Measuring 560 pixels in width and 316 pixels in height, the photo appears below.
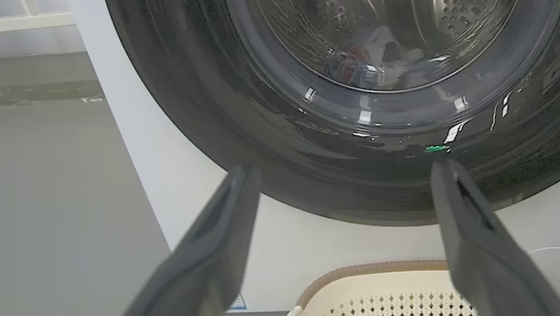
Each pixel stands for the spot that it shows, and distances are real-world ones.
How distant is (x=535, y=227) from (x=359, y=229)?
196 mm

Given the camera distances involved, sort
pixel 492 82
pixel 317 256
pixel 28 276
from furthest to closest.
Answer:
pixel 28 276 > pixel 317 256 > pixel 492 82

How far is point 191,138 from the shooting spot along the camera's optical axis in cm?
42.6

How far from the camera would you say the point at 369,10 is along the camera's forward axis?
0.373 metres

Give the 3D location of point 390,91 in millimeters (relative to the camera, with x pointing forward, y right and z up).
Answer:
(410, 108, 64)

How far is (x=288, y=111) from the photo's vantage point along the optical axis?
1.368 feet

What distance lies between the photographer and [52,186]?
97.2 centimetres

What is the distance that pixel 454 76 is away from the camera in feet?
1.258

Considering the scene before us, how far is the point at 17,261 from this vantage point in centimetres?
81.8

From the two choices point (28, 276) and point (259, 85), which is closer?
point (259, 85)

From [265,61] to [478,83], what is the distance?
7.97 inches

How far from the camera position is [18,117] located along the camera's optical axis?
127.5cm

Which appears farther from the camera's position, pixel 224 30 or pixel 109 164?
pixel 109 164

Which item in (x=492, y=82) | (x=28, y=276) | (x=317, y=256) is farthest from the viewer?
(x=28, y=276)

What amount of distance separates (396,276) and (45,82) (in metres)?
1.110

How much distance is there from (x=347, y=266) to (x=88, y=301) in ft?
1.371

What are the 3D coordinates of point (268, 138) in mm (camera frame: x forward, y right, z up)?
(414, -10, 18)

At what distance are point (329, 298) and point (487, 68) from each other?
0.303 metres

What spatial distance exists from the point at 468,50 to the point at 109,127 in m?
0.929

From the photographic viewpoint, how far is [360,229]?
49.3 cm

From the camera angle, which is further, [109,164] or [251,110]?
[109,164]

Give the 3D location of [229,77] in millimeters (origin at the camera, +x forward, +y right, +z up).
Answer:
(398, -44, 72)

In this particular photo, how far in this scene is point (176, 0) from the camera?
1.179 feet
